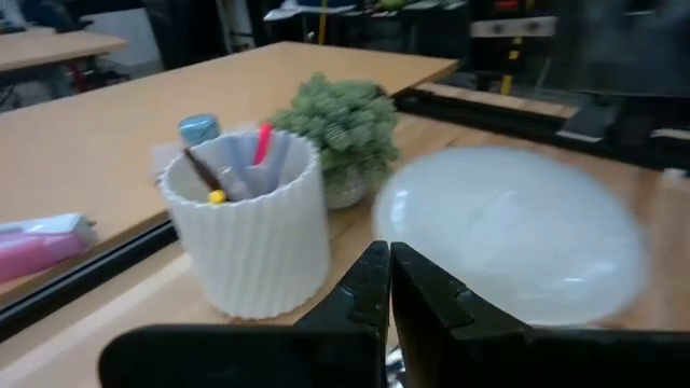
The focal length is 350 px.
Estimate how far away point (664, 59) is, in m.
0.132
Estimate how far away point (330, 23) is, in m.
2.223
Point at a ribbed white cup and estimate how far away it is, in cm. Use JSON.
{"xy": [254, 240], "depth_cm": 23.8}
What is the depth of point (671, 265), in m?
0.316
